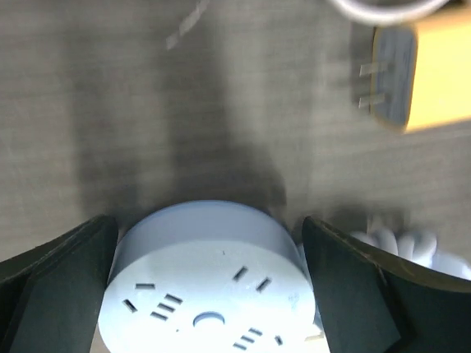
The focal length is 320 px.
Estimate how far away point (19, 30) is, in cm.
11.2
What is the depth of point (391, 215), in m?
0.18
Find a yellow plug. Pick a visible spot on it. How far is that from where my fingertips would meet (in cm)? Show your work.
Where the fingertips would meet: pixel (208, 221), depth ≈ 14.9 cm
Yellow plug: pixel (422, 71), depth ≈ 11.4 cm
Ahead = object depth − fingertip depth = 11.4 − 14.9 = -3.5 cm
Right of the fingertips ≈ 7.8 cm
Down from the fingertips ≈ -5.8 cm
Straight-line distance = √(ahead² + right² + down²) = √((-3.5)² + 7.8² + (-5.8)²) = 10.3 cm
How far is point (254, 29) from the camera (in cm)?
12.4
